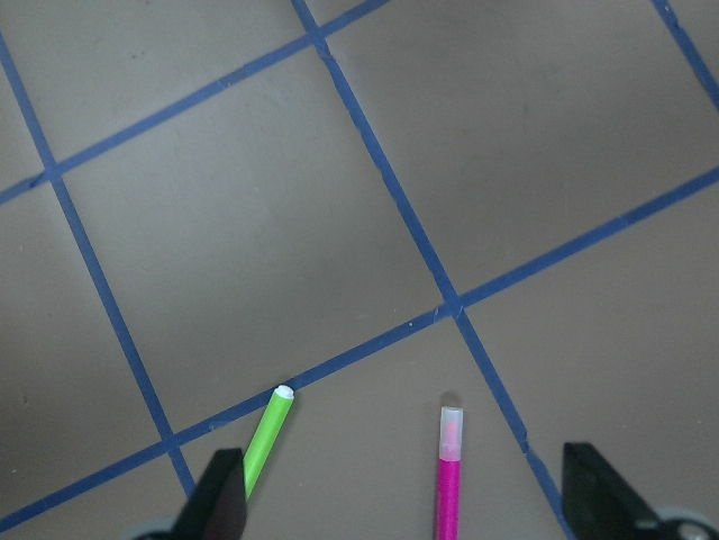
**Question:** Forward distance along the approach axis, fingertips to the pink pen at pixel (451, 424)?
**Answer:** Looks like 20.5 centimetres.

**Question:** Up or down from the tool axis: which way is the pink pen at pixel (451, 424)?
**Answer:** Move down.

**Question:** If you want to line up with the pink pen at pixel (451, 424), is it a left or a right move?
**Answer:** Pretty sure it's right.

